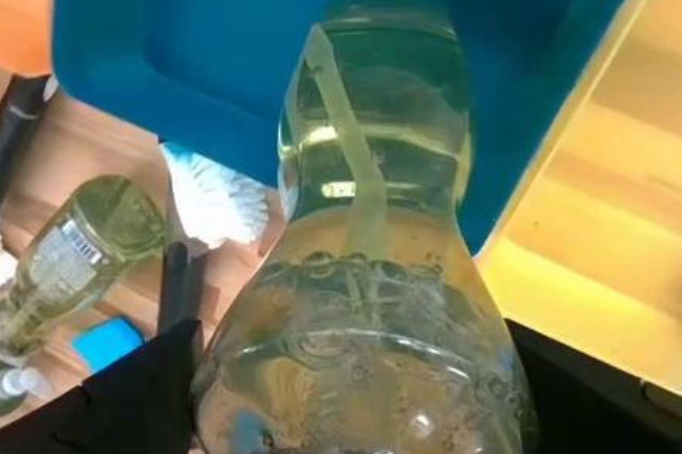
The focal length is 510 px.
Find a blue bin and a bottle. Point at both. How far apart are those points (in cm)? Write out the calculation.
Blue bin: pixel (179, 41), depth ≈ 32.2 cm
Bottle: pixel (100, 237), depth ≈ 33.0 cm
Offset in the image plane ≈ 13.7 cm
Depth offset = 33.0 - 32.2 = 0.8 cm
Straight-line distance = √(offset in the image plane² + depth offset²) = √(13.7² + 0.8²) = 13.7 cm
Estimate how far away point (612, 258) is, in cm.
28.2
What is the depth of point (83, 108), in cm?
37.2
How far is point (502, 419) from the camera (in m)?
0.081
